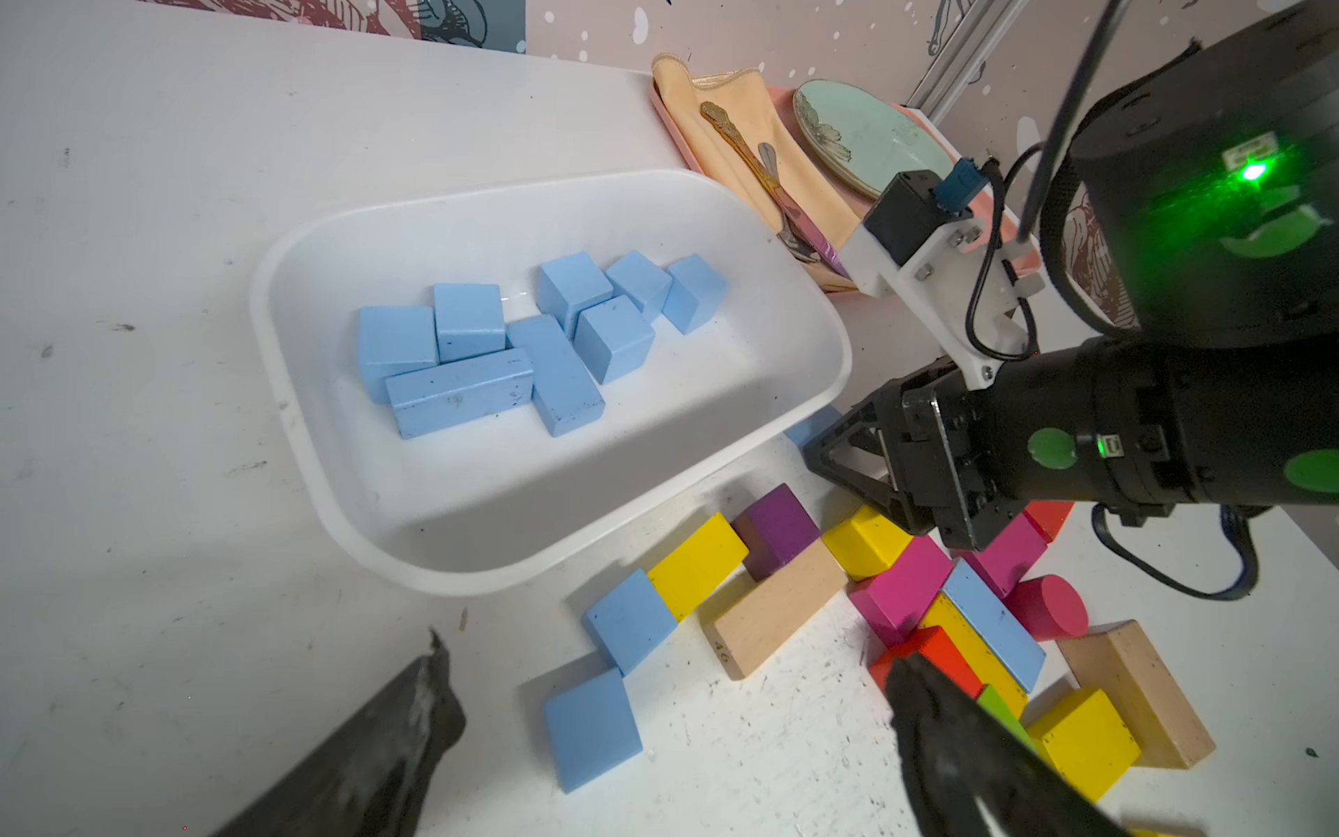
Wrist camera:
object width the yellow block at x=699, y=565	2.4 cm
